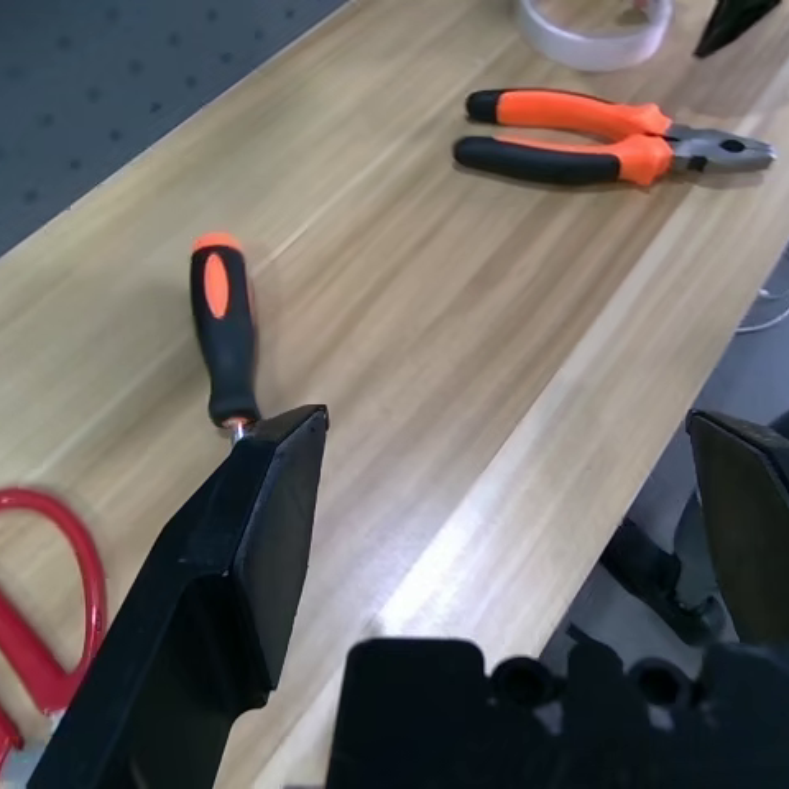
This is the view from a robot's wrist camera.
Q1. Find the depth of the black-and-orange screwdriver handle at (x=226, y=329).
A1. Close to 10.1 inches.

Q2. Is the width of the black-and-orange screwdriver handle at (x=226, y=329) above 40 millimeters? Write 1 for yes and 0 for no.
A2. 0

